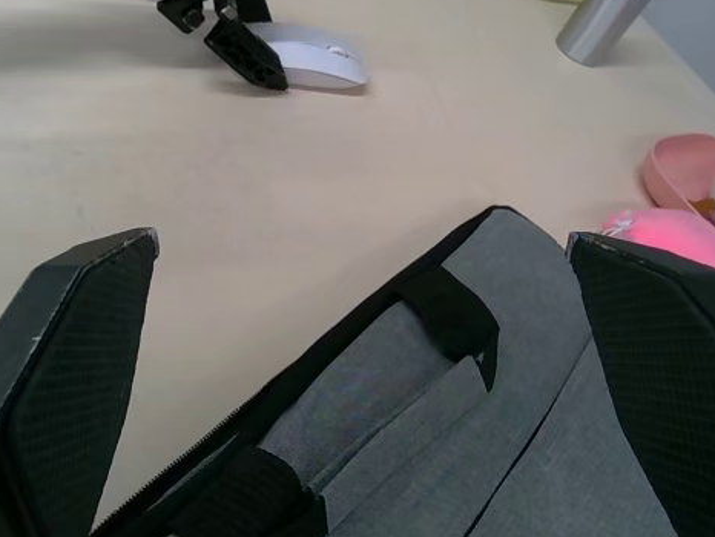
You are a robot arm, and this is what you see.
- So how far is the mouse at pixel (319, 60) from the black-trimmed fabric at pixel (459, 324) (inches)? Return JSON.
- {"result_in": 8.9}
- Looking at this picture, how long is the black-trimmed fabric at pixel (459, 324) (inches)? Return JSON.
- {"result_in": 2.2}
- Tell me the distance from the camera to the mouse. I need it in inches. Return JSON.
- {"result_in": 17.1}
